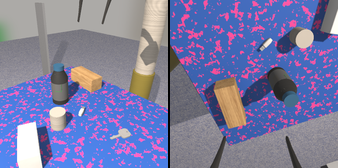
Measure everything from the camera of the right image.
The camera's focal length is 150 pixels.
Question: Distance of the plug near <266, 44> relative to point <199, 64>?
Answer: 16.5 cm

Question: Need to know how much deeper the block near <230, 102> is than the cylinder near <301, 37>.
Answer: 5.1 cm

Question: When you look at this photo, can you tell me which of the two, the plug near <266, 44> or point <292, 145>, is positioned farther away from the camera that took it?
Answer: point <292, 145>

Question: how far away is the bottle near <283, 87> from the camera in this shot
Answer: 31.1 cm

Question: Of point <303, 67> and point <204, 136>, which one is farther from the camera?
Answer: point <204, 136>

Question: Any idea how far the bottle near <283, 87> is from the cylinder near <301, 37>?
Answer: 11.2 cm

